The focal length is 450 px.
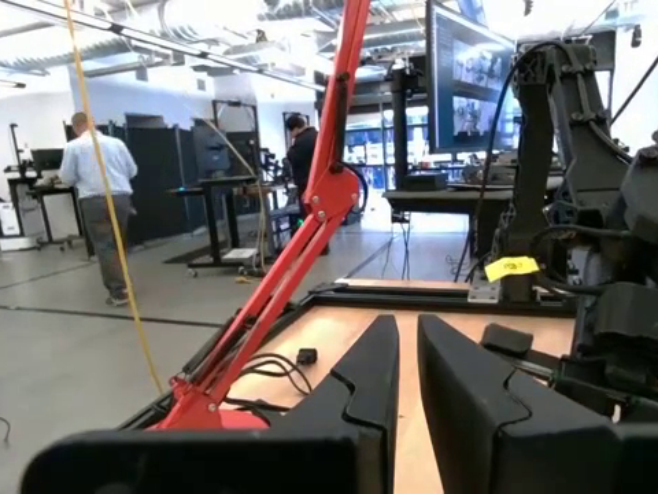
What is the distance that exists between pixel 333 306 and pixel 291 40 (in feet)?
17.163

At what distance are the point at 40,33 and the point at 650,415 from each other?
6595mm

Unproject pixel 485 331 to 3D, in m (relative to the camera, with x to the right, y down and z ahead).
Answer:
(0.111, 0.059, 0.305)

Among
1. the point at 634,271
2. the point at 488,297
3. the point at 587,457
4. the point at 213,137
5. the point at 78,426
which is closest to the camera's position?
the point at 587,457

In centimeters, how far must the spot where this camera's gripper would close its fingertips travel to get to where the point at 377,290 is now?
74.2

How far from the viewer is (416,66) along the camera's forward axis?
1.428 metres

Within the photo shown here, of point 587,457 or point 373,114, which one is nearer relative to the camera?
point 587,457

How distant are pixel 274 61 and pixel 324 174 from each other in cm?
554.5

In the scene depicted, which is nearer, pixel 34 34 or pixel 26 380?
pixel 26 380

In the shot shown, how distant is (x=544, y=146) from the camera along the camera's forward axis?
1.925 feet

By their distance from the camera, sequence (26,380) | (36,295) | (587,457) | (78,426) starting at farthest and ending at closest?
1. (36,295)
2. (26,380)
3. (78,426)
4. (587,457)

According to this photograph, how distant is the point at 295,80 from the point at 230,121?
3.077 ft

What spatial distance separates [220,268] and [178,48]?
2.621 m

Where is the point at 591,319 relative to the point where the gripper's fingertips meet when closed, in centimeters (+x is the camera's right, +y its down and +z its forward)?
(16.2, 2.9, 18.2)

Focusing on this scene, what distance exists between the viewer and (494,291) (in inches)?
29.18

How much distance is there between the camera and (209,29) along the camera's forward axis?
15.818 feet

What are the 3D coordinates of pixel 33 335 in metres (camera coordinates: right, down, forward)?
(-2.073, 0.624, 3.248)

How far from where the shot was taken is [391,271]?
134.46 inches

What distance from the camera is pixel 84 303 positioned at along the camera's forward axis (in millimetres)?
3885

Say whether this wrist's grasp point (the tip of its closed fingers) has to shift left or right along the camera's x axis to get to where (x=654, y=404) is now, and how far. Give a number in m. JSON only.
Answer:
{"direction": "right", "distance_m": 0.182}

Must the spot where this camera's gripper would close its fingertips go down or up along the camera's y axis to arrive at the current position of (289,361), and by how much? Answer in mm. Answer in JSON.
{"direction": "down", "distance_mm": 135}

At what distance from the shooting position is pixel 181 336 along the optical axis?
3.028 m

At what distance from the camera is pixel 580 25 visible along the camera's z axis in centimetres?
438.1

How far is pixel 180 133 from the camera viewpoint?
5365mm

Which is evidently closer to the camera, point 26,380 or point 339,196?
point 339,196

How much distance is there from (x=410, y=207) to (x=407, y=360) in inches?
35.16

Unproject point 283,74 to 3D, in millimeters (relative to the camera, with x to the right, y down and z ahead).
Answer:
(-552, -2098, 5477)
